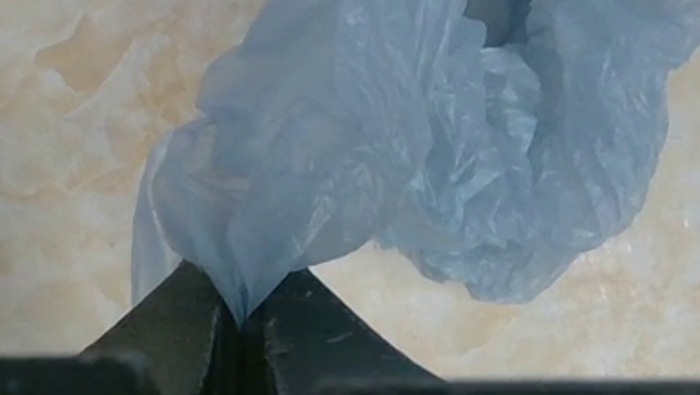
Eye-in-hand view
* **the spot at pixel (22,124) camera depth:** 32.4 cm.
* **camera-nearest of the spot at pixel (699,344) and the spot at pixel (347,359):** The spot at pixel (347,359).
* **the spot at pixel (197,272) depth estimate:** 10.7 cm.
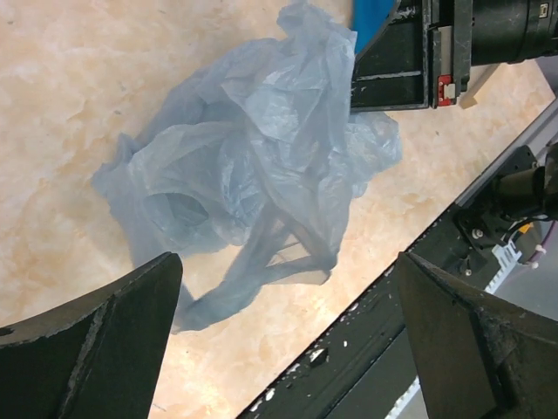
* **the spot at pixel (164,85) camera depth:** 36.5 cm.
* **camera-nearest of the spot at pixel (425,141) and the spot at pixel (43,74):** The spot at pixel (43,74).
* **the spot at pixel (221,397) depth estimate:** 34.6 cm.
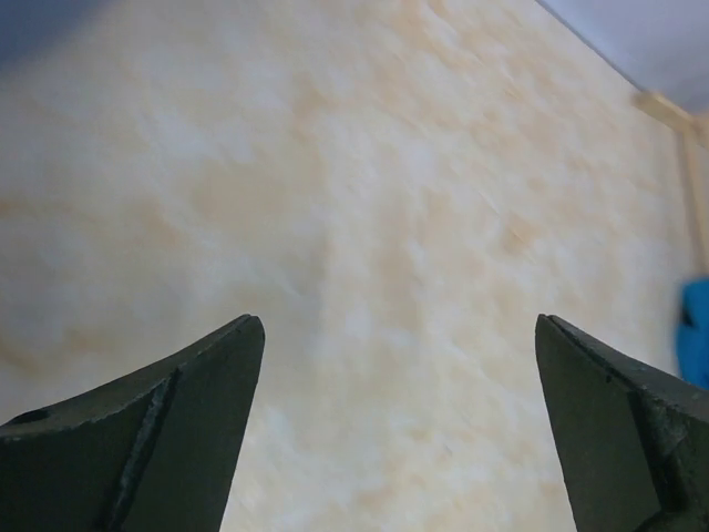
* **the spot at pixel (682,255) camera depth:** 57.2 cm.
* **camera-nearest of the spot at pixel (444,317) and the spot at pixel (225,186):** The spot at pixel (225,186).
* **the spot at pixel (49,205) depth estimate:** 20.0 cm.
